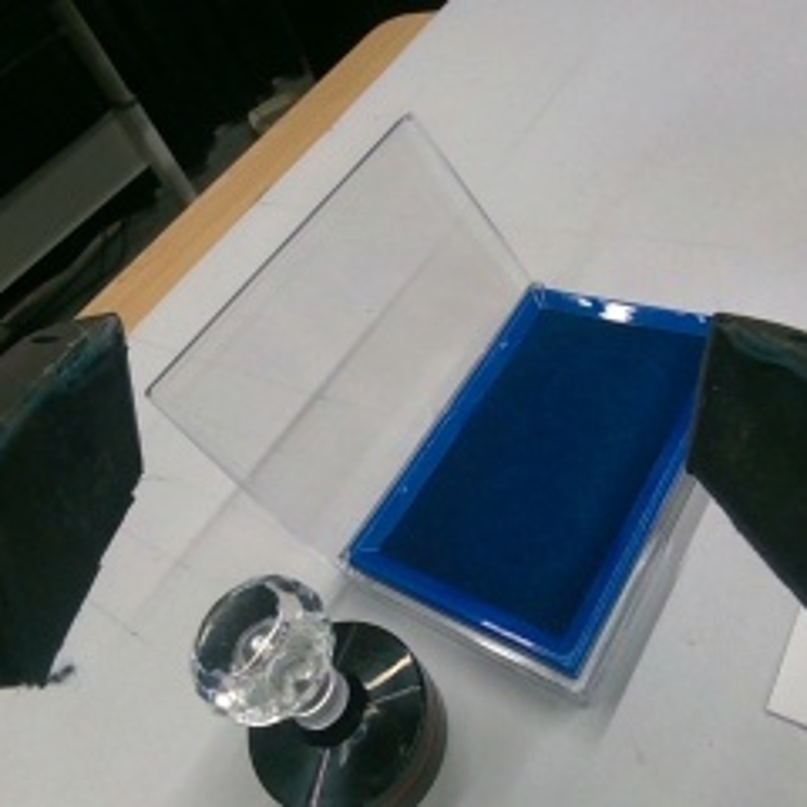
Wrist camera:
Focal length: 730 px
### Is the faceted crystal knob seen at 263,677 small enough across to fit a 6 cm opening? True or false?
true

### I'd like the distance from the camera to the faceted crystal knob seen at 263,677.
157 mm

